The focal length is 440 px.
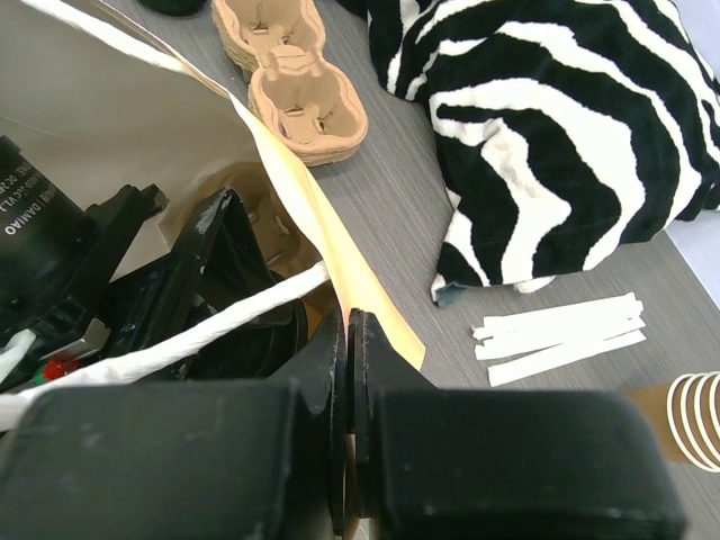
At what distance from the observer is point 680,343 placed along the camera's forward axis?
572 mm

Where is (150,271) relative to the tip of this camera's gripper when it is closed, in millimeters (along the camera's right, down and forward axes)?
(-73, -17, 7)

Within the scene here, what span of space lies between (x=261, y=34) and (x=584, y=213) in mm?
390

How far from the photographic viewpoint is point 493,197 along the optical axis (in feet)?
1.52

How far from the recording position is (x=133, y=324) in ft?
0.44

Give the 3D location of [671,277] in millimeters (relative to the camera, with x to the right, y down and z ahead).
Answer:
(432, 11, 609)

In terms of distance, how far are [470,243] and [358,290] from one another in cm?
34.4

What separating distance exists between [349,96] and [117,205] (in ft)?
1.05

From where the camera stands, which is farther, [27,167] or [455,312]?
[455,312]

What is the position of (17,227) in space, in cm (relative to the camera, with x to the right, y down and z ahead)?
(-11.1, -1.3, 14.0)

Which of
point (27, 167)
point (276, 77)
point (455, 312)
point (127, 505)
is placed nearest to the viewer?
point (127, 505)

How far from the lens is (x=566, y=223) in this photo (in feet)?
1.43

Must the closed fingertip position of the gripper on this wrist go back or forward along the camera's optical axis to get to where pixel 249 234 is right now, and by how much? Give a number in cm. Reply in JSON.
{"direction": "forward", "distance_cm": 6.1}

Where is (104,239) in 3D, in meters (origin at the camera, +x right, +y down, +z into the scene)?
(-0.092, -0.011, 0.155)

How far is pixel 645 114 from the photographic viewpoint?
1.387ft

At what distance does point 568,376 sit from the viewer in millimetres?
495

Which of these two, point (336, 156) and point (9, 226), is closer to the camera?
point (9, 226)

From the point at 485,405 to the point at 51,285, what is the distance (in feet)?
0.50

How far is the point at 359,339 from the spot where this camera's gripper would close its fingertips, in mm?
37

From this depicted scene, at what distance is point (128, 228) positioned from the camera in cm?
16.9

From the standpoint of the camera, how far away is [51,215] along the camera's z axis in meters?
0.15

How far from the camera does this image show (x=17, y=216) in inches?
5.55

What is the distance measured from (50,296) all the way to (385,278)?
346mm

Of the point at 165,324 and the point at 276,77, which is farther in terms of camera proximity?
the point at 276,77

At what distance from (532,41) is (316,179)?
0.25 meters

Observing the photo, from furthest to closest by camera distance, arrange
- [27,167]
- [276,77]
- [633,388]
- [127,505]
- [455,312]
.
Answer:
1. [633,388]
2. [455,312]
3. [276,77]
4. [27,167]
5. [127,505]

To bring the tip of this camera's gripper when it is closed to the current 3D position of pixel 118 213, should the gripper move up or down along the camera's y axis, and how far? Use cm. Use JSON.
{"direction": "up", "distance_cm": 3.9}
